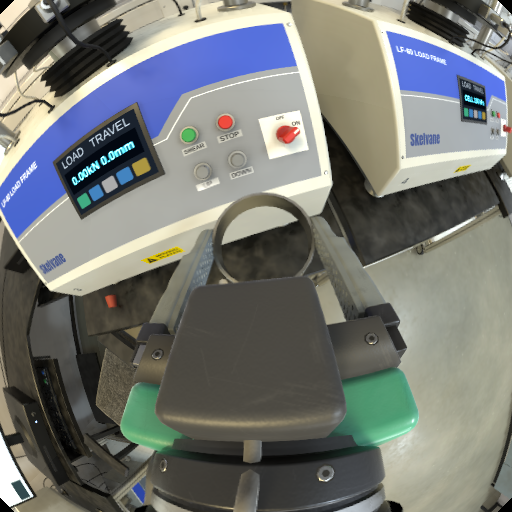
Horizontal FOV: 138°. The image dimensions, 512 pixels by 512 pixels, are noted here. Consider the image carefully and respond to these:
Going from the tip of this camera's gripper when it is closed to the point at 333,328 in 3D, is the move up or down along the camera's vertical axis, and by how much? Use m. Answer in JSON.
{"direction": "down", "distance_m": 0.042}

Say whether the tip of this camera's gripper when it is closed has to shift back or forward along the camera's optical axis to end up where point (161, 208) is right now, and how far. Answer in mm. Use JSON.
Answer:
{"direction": "forward", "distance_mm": 75}

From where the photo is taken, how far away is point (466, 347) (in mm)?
876

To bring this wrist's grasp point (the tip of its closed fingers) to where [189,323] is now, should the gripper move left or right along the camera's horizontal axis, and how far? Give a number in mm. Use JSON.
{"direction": "left", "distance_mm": 19}

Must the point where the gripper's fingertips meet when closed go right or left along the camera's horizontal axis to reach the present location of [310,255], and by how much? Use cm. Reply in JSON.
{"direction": "right", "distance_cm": 3.4}

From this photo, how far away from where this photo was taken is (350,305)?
8.4cm

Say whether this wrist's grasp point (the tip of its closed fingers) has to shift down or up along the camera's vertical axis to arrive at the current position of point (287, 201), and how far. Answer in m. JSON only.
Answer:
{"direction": "up", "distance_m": 0.024}

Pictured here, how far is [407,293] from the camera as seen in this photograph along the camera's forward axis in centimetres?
105.1

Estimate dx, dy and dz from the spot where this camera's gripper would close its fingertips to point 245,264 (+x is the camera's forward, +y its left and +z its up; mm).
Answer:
(255, 26, -36)

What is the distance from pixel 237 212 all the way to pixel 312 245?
70 millimetres

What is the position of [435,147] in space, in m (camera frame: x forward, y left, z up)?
(0.237, -0.309, 0.186)

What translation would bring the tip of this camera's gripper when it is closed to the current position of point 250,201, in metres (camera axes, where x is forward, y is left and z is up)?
(0.004, 0.010, 0.026)

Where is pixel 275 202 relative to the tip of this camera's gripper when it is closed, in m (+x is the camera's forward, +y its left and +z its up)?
(0.005, -0.011, 0.025)

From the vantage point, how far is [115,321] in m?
0.422

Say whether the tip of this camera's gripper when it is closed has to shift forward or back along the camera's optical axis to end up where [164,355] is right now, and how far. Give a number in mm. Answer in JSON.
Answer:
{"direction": "back", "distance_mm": 109}

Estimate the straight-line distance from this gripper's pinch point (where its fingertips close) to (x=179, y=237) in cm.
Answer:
15.5

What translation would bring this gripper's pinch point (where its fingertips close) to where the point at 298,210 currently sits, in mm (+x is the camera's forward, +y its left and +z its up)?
(-7, -28, 16)

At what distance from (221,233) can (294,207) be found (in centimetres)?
6.3

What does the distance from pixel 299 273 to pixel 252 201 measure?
0.072 meters

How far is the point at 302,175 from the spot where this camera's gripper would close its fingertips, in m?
0.126
